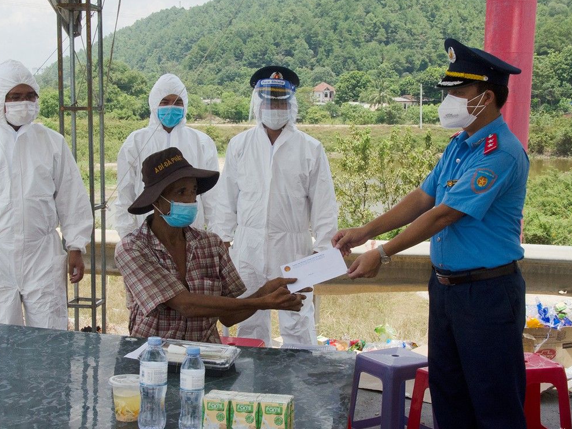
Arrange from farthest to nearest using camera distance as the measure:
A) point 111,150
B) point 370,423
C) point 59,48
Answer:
point 111,150
point 59,48
point 370,423

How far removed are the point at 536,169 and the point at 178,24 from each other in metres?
12.6

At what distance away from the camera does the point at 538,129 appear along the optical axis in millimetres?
21669

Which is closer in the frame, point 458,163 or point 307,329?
point 458,163

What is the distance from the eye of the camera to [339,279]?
532 cm

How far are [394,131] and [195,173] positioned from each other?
1172 cm

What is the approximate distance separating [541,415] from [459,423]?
1.53 meters

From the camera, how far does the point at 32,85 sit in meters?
3.73

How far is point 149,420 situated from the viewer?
1869 millimetres

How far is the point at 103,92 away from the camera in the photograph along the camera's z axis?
423 centimetres

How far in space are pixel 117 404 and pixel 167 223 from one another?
1.08 metres

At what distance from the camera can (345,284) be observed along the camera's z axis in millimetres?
5333

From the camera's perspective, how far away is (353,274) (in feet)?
9.59

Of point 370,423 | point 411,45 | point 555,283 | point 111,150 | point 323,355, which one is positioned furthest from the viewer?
point 411,45

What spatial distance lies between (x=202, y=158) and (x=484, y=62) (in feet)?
8.44

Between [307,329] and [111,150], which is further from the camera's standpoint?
[111,150]

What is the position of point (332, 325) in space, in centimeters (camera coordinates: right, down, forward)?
(44, 106, 641)

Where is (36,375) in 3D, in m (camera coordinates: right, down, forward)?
(-0.85, 0.55, 2.26)

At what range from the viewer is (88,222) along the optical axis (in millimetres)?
3915

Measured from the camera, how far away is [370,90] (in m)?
21.8

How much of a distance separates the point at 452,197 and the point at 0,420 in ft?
5.63

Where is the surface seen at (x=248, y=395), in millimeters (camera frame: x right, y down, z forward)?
(-108, 521, 1936)

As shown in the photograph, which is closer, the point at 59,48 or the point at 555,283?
the point at 59,48
